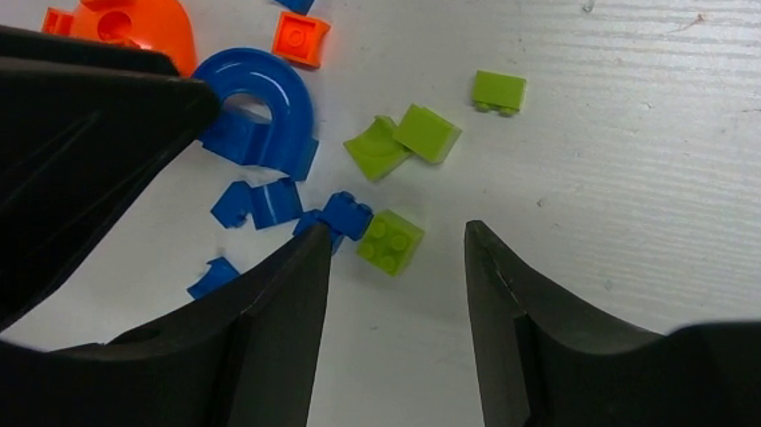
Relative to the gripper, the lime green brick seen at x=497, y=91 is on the right.
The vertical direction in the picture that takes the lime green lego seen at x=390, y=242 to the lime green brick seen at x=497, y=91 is up.
